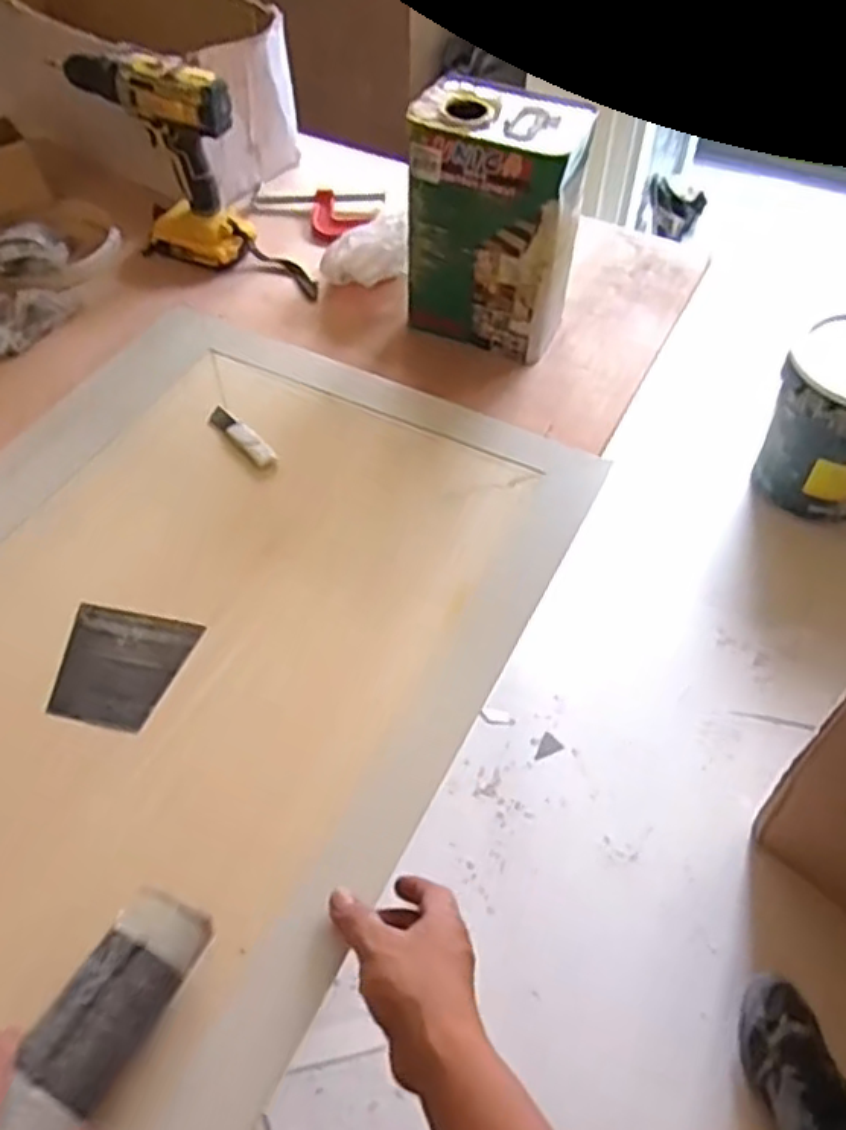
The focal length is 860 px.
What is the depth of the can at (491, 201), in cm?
87.8
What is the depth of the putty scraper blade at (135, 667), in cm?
66.6
